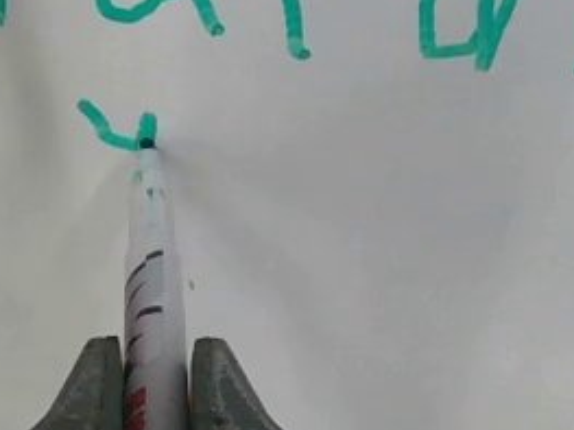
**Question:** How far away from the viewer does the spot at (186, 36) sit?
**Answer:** 17.2 centimetres

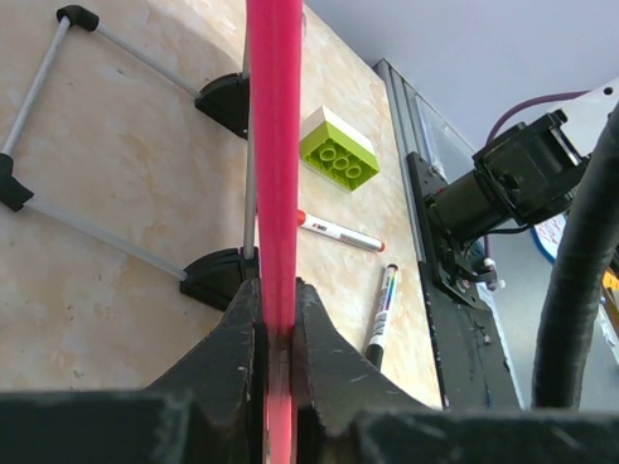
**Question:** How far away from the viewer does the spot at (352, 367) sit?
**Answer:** 9.3 centimetres

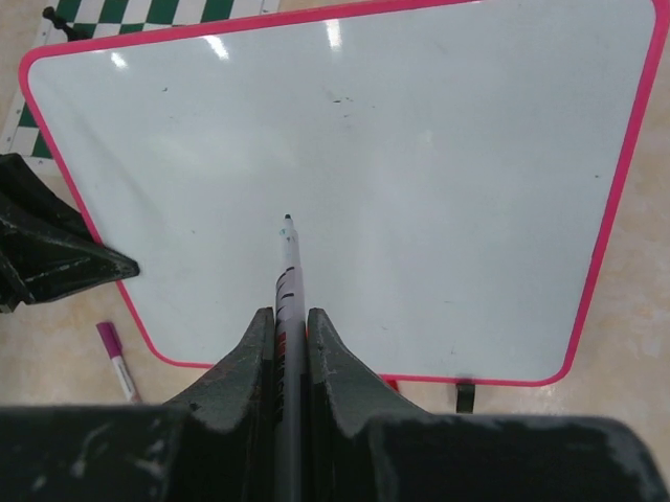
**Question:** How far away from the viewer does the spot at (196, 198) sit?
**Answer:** 30.0 centimetres

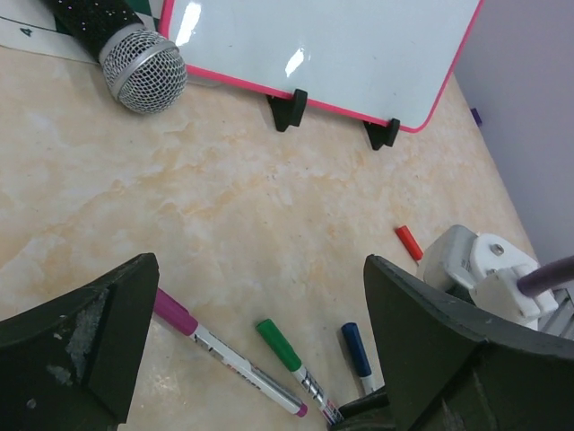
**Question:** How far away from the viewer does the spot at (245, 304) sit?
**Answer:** 26.7 centimetres

